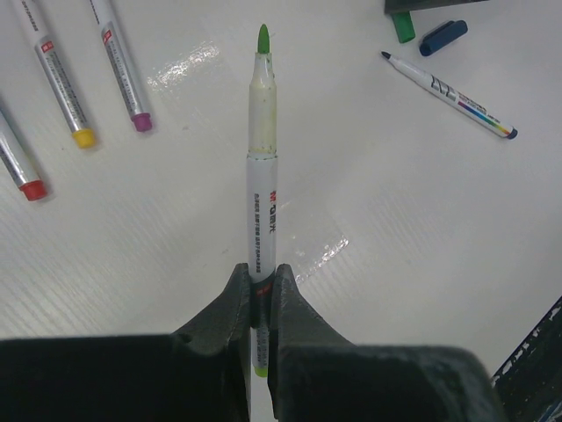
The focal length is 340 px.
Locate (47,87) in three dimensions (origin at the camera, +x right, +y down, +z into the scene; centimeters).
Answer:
(-12.5, -6.7, 17.8)

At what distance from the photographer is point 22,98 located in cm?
17.4

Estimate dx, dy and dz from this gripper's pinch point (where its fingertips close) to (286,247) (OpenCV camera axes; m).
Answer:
(0.009, -0.004, 0.071)

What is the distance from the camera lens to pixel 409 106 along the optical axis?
252 millimetres

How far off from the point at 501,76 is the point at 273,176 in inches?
10.83

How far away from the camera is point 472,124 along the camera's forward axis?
0.272 m

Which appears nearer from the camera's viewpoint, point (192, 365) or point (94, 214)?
point (192, 365)

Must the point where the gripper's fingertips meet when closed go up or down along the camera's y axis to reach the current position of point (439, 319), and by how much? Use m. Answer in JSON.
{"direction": "down", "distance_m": 0.055}

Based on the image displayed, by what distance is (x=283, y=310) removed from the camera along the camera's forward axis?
3.68 inches

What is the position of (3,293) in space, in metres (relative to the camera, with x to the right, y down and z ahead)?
(-0.142, 0.040, 0.170)

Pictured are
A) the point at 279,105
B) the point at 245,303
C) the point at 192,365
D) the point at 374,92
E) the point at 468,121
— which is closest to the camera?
the point at 192,365

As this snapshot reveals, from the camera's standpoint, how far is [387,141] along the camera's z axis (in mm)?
245

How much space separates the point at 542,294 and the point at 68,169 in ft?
1.216

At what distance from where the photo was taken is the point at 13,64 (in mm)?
173

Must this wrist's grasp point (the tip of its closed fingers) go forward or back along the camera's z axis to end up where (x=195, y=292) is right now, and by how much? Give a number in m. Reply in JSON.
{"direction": "forward", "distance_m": 0.052}

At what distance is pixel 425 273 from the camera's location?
0.834 ft

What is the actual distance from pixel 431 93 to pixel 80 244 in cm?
25.9

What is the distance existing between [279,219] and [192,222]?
5.4 cm

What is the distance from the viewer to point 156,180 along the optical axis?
0.195 meters

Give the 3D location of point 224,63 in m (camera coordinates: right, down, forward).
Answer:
(-0.037, -0.092, 0.209)

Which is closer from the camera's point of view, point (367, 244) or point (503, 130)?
point (367, 244)

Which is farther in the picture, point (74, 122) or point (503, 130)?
point (503, 130)

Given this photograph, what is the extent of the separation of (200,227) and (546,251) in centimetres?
29.7

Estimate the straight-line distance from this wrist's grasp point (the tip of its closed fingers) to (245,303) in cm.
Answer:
4.9

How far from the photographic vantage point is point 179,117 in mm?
199

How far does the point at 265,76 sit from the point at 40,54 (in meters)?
0.146

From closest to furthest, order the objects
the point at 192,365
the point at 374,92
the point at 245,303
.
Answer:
the point at 192,365 < the point at 245,303 < the point at 374,92
